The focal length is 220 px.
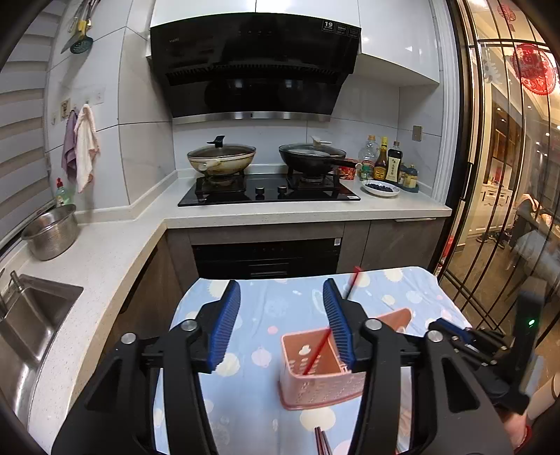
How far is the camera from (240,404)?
24.6 centimetres

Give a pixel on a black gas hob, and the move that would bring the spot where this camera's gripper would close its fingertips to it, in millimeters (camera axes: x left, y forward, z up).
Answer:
(268, 193), offset (53, 786, 181)

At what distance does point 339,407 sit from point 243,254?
25.65 inches

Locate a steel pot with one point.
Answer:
(53, 231)

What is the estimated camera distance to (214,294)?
1.502 feet

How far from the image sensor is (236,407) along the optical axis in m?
0.239

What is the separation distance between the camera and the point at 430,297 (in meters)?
0.453

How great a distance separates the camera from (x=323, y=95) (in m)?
0.979

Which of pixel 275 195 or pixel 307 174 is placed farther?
pixel 307 174

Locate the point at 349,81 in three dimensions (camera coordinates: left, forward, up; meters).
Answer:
(-0.427, 1.065, 0.907)

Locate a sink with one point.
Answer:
(32, 315)

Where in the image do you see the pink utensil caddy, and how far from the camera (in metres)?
[317, 382], 0.190 metres

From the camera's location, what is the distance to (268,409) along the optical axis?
24.2cm

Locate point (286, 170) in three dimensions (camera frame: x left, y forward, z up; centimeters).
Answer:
(-3.4, 126.1, 34.1)

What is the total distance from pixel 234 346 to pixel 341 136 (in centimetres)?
127.1

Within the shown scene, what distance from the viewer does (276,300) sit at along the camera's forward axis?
454 mm

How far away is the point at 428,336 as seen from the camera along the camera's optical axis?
0.065m

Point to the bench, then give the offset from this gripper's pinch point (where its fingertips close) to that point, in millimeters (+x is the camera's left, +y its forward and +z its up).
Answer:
[266, 305], offset (30, 313, -133)

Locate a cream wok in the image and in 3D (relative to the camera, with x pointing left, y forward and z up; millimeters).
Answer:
(221, 159), at (242, 820, 273)

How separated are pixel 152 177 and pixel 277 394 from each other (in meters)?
0.964

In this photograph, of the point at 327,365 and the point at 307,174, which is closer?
the point at 327,365

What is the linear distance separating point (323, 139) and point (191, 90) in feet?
2.687

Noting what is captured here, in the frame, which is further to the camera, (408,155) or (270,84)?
(408,155)
